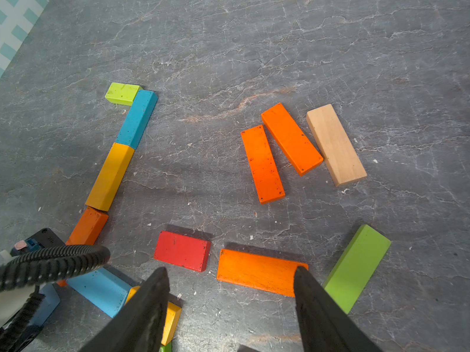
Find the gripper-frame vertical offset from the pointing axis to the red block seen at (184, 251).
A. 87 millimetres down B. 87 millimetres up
A

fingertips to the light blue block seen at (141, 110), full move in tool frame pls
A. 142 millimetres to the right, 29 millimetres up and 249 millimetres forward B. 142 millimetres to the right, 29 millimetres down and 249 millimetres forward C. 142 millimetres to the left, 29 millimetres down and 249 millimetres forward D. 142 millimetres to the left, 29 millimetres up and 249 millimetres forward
D

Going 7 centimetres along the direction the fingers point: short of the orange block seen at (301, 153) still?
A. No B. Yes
B

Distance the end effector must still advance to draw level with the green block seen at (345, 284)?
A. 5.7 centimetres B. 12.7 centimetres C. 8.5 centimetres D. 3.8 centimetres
A

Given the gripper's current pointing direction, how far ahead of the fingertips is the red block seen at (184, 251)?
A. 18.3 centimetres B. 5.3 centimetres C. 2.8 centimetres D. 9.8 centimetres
D

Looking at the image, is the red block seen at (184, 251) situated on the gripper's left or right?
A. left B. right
A

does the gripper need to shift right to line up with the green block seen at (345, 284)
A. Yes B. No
A

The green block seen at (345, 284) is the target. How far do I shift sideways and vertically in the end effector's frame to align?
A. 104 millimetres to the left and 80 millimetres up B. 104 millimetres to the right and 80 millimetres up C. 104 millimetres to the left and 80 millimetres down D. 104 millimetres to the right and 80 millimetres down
D

